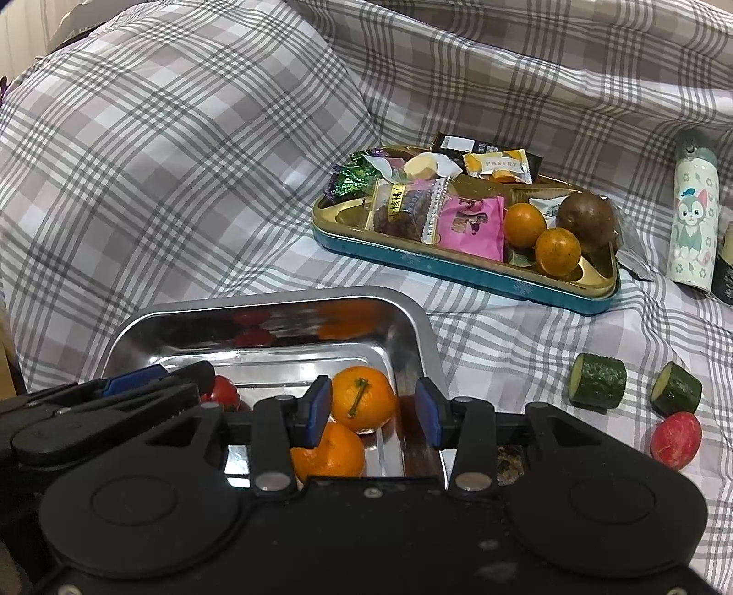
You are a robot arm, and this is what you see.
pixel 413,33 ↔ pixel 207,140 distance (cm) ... 25
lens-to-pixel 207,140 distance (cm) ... 28
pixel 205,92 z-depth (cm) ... 27
